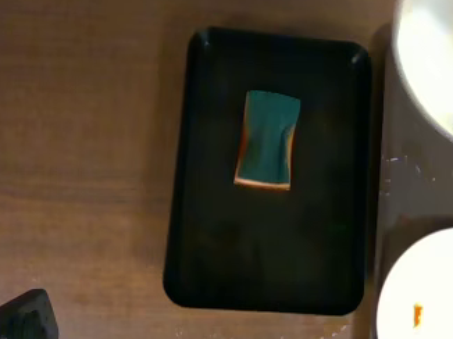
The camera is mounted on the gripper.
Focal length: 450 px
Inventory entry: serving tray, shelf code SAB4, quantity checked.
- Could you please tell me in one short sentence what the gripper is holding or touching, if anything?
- The gripper doesn't appear to be holding or touching anything in view.
- Depth estimate for the black tray seen at 211,250, please. (in m)
- Depth: 0.453 m.
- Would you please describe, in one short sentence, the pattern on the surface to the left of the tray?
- The surface has a brown wood-grain pattern.
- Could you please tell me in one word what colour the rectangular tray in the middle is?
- Black
- Before I go further, how long is the sponge seen at 268,142 in m?
- 0.098 m end to end.
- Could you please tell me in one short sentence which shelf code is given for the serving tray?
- The shelf code given for the serving tray is SAB4.
- Longest side of the black tray seen at 211,250 — how long in m?
- Around 0.282 m, longest side.
